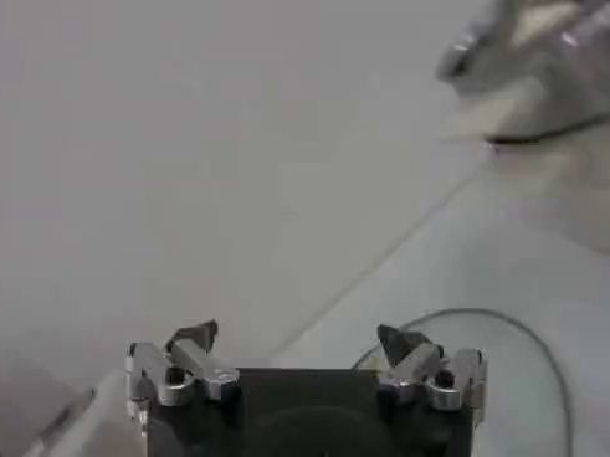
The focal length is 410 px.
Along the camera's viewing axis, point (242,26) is 24 in out.
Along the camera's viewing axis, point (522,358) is 15 in out.
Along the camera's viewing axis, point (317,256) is 28 in out.
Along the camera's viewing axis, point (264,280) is 29 in out.
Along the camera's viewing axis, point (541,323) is 15 in out.
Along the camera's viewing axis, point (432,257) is 24 in out.
